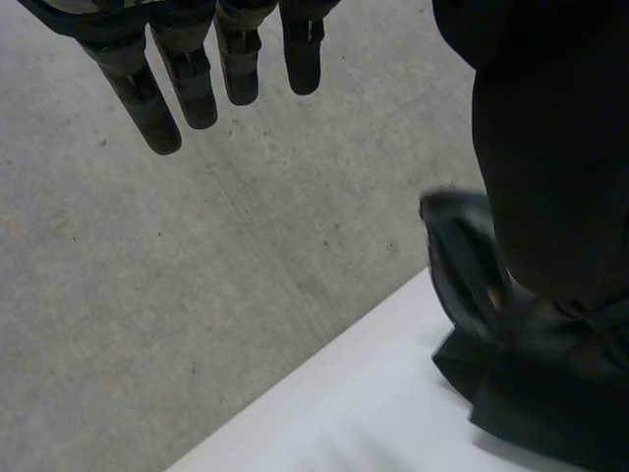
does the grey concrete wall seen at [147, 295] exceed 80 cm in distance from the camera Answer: No.
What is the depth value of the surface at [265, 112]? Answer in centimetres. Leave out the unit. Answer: 70.5
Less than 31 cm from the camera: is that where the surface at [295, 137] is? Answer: No.
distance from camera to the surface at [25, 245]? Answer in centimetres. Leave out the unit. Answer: 56.5
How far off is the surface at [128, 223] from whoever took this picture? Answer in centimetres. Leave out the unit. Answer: 61.2
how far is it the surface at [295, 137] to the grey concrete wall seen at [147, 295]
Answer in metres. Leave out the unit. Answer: 0.376
